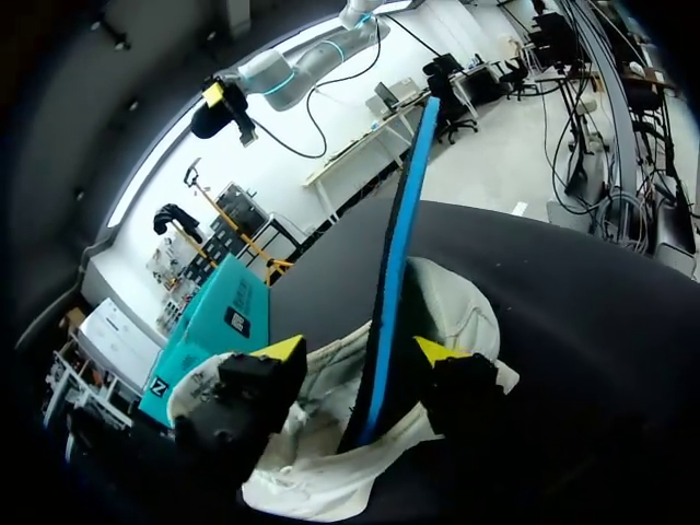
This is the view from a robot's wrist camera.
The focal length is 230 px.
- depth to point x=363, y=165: 309cm
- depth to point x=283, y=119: 251cm
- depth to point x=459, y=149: 236cm
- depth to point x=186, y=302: 264cm
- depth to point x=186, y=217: 196cm
